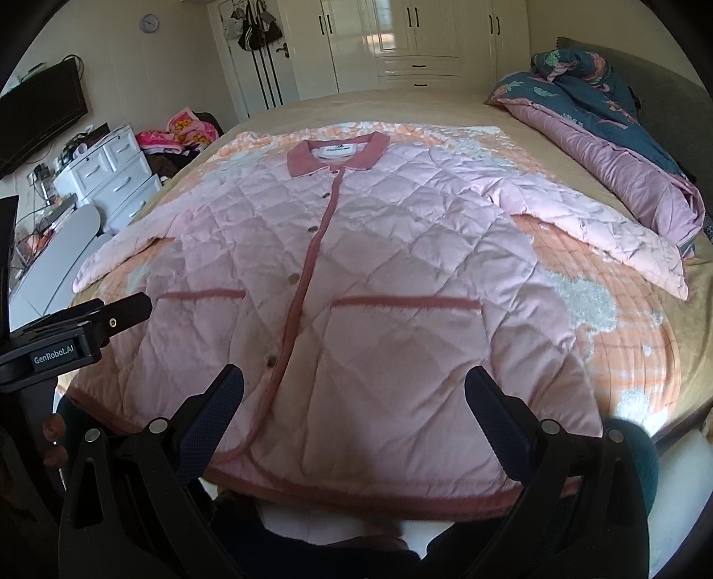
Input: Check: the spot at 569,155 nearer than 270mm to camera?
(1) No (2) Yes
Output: (1)
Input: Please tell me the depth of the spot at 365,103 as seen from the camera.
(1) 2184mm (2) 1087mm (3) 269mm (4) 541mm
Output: (2)
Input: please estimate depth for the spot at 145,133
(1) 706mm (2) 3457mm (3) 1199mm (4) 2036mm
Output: (3)
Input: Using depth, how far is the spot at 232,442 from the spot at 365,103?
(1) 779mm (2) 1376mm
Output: (2)
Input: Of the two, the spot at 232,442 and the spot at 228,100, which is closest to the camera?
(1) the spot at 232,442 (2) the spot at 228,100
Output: (1)
